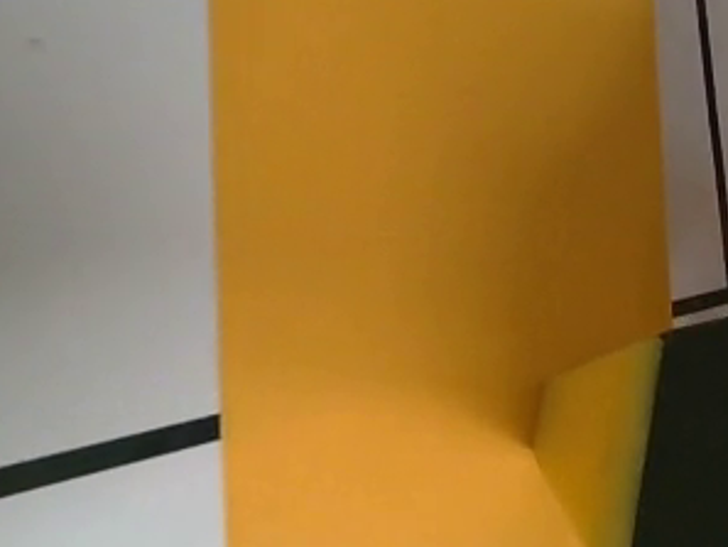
The 3D distance between the spot at pixel (163, 23) and the spot at pixel (52, 410) comes to 0.058 meters.
The z-distance from the camera to the spot at pixel (677, 523) is 0.128 meters.
The camera is separated from the spot at pixel (702, 158) by 0.222 meters.
The range from the camera to the spot at pixel (452, 65) is 0.180 meters.
Straight-line distance, the spot at pixel (702, 158) to the spot at pixel (452, 65): 0.077 meters.
The distance separating the spot at pixel (572, 317) and the spot at pixel (677, 523) is roughly 0.072 meters.
